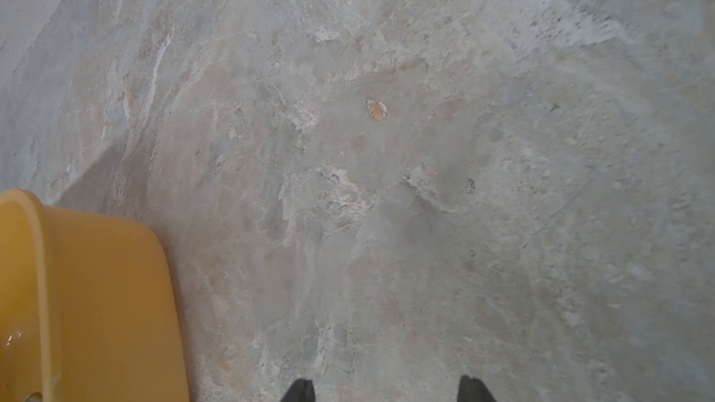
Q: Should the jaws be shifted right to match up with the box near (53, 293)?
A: No.
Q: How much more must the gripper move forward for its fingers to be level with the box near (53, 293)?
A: Around 0.052 metres.
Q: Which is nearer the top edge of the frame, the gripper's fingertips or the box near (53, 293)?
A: The box near (53, 293).
